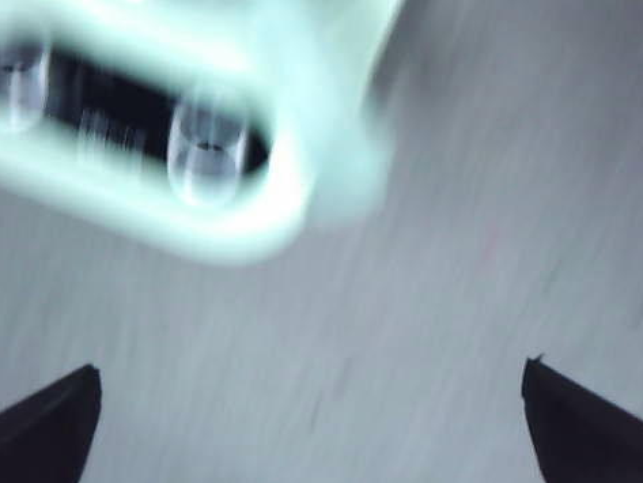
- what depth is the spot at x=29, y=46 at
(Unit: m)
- 0.247m
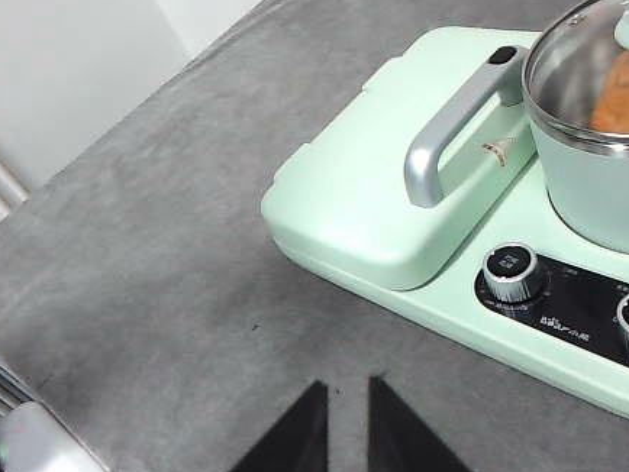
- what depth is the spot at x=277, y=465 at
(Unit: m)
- 0.089m
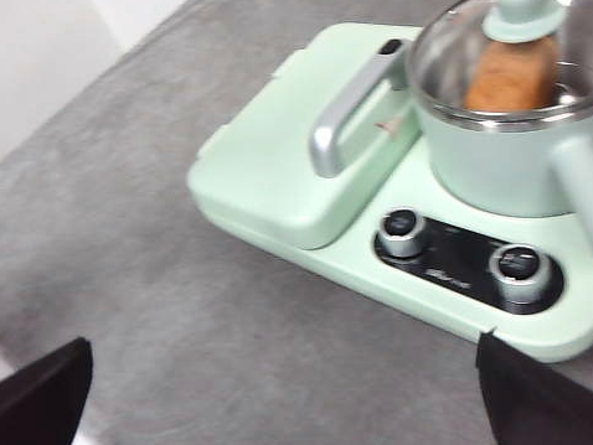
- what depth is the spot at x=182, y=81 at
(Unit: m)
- 0.816m
